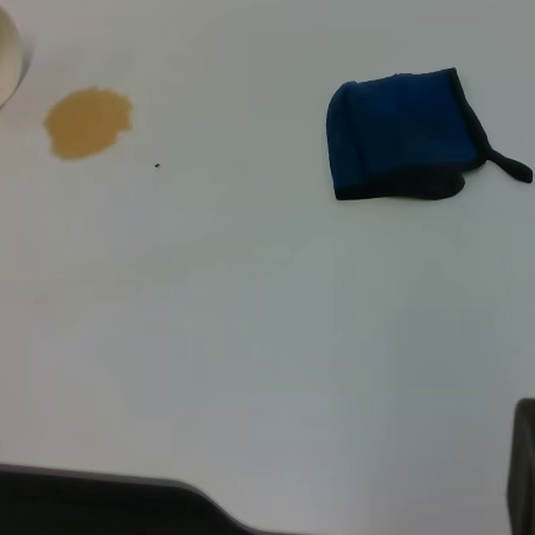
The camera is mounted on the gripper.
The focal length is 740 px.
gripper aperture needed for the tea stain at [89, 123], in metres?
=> Approx. 0.069 m.
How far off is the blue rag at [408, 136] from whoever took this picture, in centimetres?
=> Approx. 59.6 cm.
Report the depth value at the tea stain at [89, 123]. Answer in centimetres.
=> Approx. 62.2 cm.
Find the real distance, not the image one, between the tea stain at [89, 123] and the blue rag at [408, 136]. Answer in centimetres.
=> Approx. 26.4 cm.
